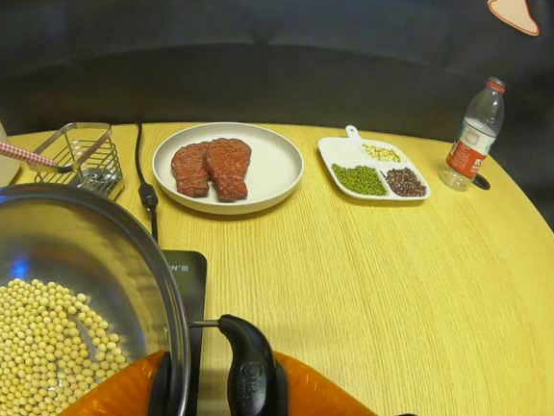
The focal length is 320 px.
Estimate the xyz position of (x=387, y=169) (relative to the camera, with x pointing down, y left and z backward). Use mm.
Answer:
(-69, -177, -468)

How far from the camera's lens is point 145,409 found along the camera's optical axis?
0.07 metres

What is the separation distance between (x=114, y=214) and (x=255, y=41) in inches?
16.50

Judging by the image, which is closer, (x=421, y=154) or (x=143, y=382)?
(x=143, y=382)

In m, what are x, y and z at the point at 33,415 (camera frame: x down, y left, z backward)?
(0.149, 0.143, -0.104)

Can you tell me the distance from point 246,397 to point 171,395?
3.0cm

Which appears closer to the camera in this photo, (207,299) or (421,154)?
(207,299)

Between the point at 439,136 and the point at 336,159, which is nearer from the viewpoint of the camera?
the point at 336,159

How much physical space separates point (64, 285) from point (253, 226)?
224mm

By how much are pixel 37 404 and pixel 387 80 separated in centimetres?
67.1

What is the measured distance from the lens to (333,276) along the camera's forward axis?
32.2cm

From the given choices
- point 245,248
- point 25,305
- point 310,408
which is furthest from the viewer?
point 245,248

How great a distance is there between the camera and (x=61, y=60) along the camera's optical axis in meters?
0.39

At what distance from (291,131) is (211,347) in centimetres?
43.4

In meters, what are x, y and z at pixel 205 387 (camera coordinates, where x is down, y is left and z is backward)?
(0.164, 0.050, -0.206)

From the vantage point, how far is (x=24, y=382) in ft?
0.39

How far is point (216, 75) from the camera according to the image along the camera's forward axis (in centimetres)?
47.4

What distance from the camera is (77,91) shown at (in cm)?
44.4

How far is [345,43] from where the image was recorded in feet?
1.48

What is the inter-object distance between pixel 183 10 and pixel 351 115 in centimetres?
36.1

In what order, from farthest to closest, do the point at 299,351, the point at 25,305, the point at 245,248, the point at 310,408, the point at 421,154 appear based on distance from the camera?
the point at 421,154, the point at 245,248, the point at 299,351, the point at 25,305, the point at 310,408

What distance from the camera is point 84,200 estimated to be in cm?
17.4

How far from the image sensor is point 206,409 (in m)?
0.19
